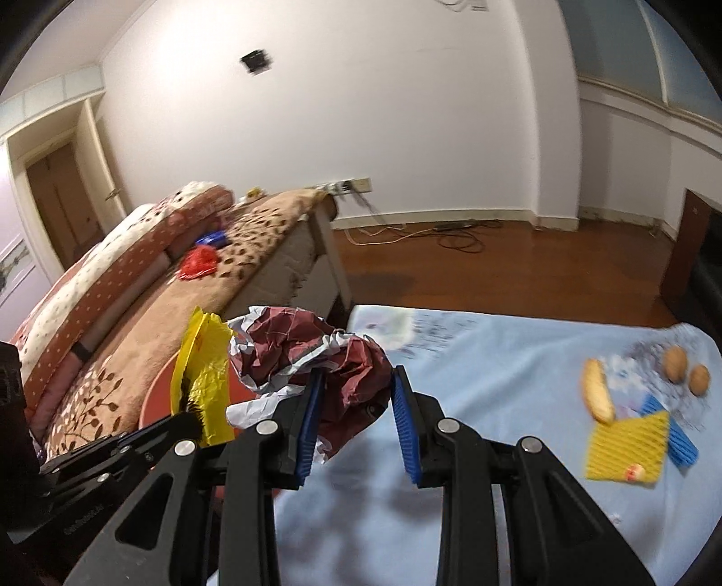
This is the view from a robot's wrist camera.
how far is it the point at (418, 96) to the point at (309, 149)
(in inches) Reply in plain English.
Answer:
I'd say 28.9 in.
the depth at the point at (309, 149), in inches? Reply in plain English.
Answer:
The depth is 59.1 in.
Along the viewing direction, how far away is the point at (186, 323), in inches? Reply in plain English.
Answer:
Looks like 16.6 in.
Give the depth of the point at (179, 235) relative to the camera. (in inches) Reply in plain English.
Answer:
24.4 in from the camera.
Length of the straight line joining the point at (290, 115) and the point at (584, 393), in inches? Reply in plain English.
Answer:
approx 71.6 in
